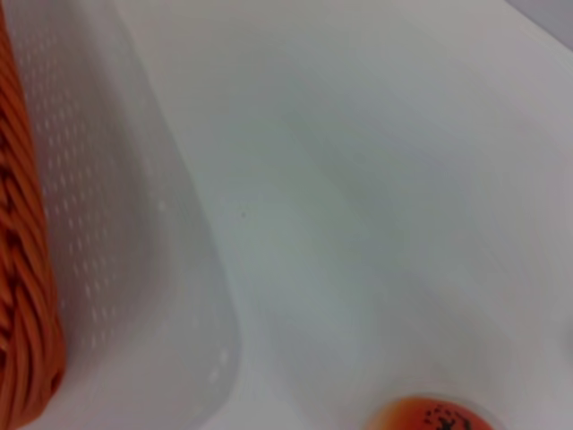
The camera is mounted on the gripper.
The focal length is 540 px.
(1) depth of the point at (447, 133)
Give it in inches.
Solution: 11.0
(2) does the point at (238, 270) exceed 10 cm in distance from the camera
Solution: yes
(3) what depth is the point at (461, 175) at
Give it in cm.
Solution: 26.7
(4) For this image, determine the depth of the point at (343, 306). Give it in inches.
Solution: 9.3
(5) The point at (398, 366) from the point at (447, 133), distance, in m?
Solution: 0.123
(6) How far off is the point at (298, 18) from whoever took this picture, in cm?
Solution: 31.6
